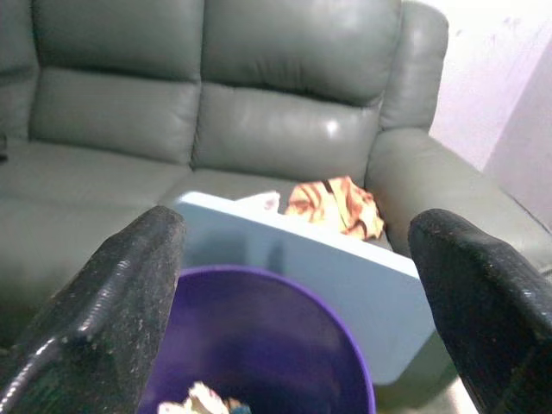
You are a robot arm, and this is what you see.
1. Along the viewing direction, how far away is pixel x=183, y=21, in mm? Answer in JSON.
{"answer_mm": 948}
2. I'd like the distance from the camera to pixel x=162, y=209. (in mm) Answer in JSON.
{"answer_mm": 95}
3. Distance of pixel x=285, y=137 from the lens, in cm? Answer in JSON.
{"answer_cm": 96.3}
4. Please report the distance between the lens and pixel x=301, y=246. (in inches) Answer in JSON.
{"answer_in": 17.5}
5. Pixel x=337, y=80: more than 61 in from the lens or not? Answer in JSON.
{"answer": false}
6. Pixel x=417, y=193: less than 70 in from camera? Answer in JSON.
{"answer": true}
